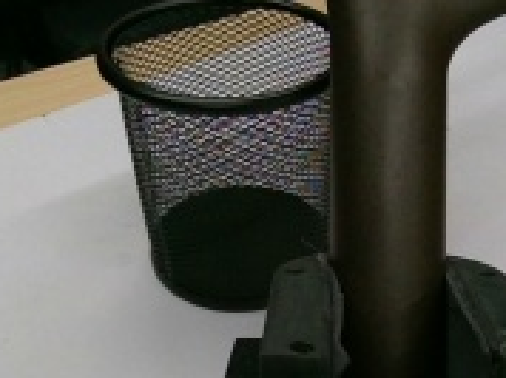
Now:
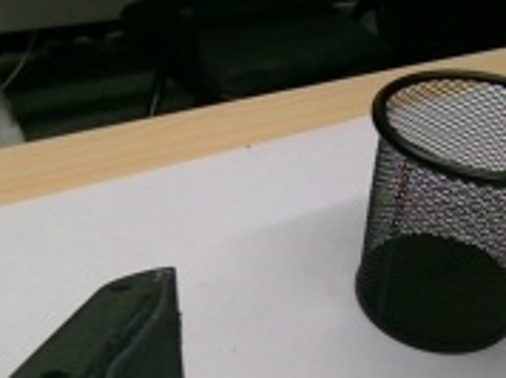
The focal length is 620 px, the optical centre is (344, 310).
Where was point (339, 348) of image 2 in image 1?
[129, 322]
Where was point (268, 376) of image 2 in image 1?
[43, 365]
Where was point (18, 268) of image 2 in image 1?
out of view
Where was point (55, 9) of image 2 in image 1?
out of view
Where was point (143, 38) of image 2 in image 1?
out of view
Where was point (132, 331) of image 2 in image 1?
on the gripper
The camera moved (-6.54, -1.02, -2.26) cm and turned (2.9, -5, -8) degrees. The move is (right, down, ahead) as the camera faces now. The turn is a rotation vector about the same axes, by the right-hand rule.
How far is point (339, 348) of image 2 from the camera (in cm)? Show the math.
Same point in image 1: (129, 322)
Lens distortion: small
With the camera's turn undone = (129, 322) rotated by (-2.9, 5, 8) degrees = (186, 327)
Parallax in x = 186 − 339 = -153 px
Pixels from centre = 186 − 344 = -158 px
Depth = (focal length × move right − pixels from centre × move ahead) / parallax = (620 × (-6.54) − (-158) × (-2.26)) / (-153) = (-4054.8 − 357.08) / (-153) = -4411.88 / (-153) = 28.8 cm
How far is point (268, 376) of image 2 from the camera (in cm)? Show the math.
Same point in image 1: (43, 365)
Lens distortion: small
With the camera's turn undone = (43, 365) rotated by (-2.9, 5, 8) degrees = (99, 357)
Parallax in x = 99 − 268 = -169 px
Pixels from centre = 99 − 344 = -245 px
Depth = (focal length × move right − pixels from centre × move ahead) / parallax = (620 × (-6.54) − (-245) × (-2.26)) / (-169) = (-4054.8 − 553.7) / (-169) = -4608.5 / (-169) = 27.3 cm
